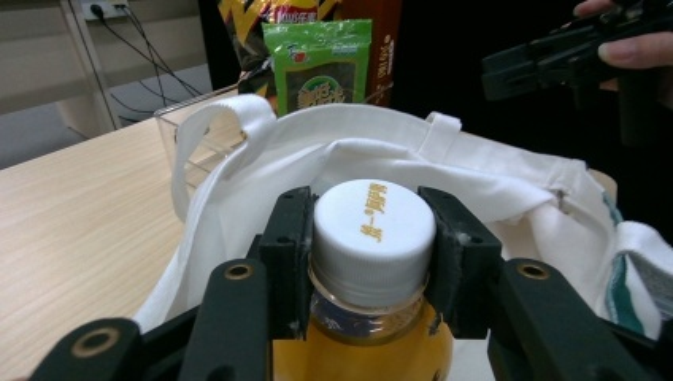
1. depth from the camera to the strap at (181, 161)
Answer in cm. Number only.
17.7
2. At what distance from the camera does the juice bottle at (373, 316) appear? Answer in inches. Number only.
2.9
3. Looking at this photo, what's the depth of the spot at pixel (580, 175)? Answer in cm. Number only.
25.2
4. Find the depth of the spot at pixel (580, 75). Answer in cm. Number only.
25.4
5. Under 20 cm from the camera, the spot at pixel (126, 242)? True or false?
false
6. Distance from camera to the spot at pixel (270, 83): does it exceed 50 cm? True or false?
false
